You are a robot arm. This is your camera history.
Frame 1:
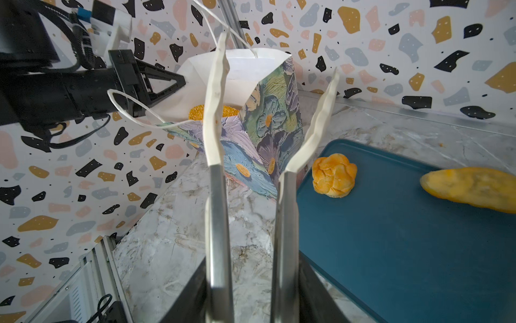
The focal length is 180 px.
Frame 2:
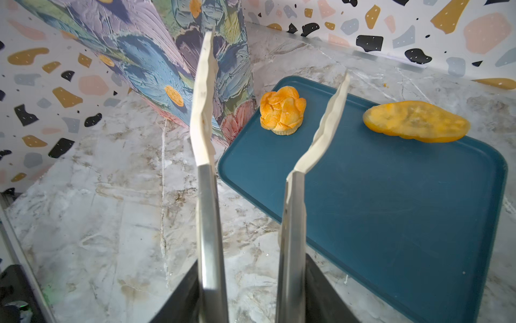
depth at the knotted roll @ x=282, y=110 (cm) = 31
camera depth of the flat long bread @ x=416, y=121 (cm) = 28
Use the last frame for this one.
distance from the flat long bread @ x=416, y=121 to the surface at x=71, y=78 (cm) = 73
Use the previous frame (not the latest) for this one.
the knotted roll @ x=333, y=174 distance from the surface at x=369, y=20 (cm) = 32
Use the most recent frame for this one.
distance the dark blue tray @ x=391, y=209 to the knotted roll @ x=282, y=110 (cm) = 22
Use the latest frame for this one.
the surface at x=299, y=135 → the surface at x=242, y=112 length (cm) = 12
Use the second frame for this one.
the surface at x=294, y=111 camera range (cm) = 31
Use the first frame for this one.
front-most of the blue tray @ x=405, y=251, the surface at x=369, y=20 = blue tray @ x=405, y=251
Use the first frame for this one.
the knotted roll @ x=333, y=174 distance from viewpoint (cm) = 36
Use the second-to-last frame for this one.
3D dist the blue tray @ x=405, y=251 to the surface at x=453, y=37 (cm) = 36
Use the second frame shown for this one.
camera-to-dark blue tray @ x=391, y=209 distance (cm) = 26
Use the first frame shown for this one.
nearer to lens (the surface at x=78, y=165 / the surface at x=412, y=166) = surface at x=412, y=166
